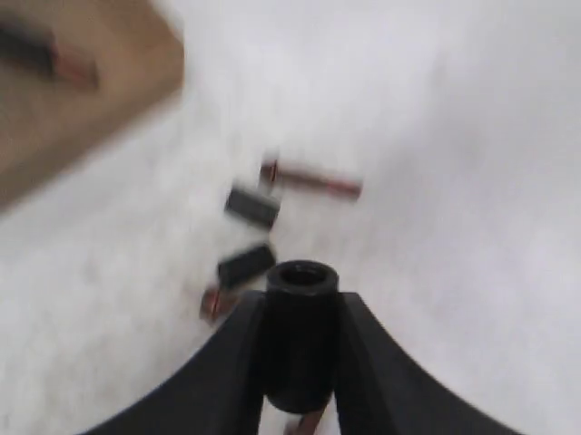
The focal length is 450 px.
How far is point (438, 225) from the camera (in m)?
0.309
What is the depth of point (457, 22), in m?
0.372
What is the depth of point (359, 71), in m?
0.335
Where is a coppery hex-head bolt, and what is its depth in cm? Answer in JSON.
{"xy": [273, 174], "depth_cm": 29.3}
